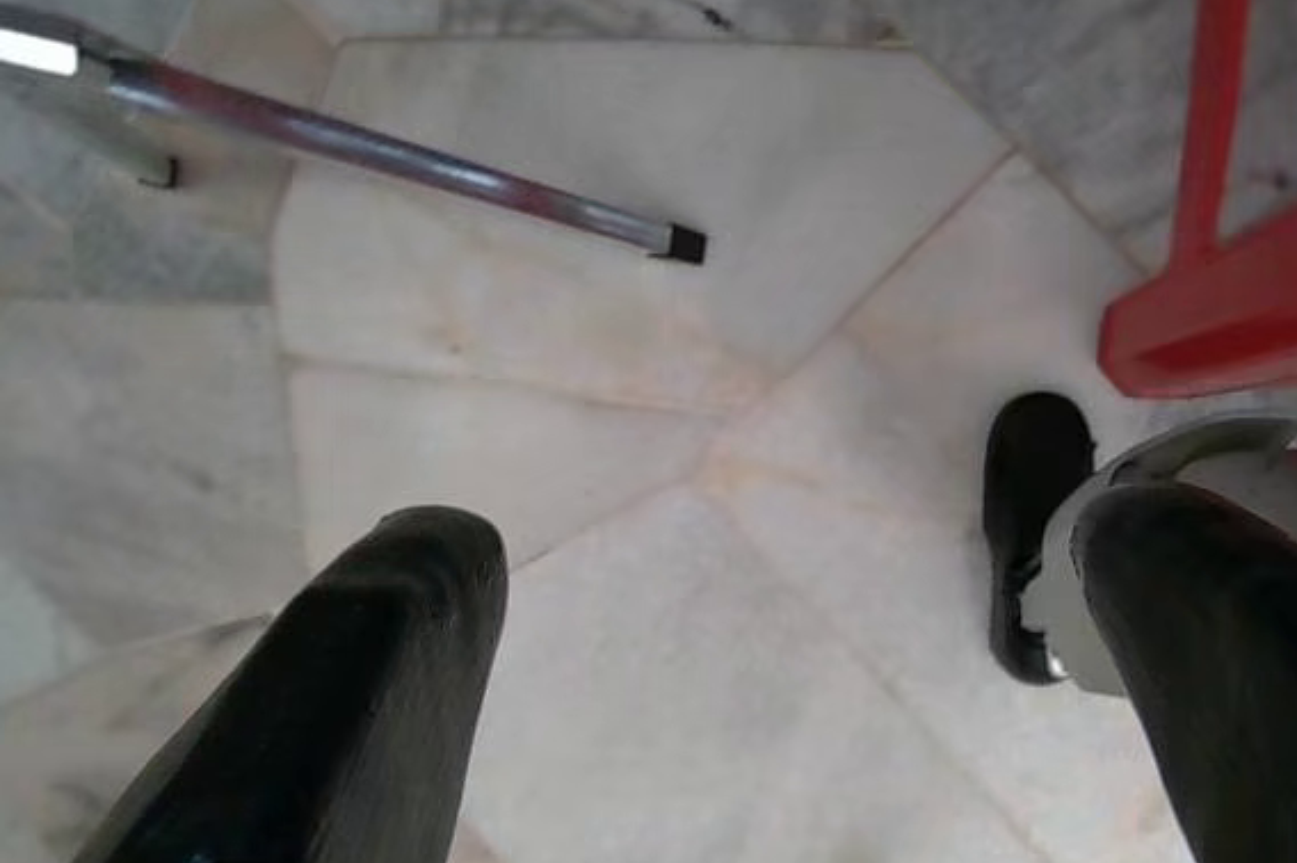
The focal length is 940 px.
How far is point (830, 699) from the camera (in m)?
0.670
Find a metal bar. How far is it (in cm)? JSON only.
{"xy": [154, 87], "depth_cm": 38.5}
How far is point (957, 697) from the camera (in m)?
0.658
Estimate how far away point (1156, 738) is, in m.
0.090
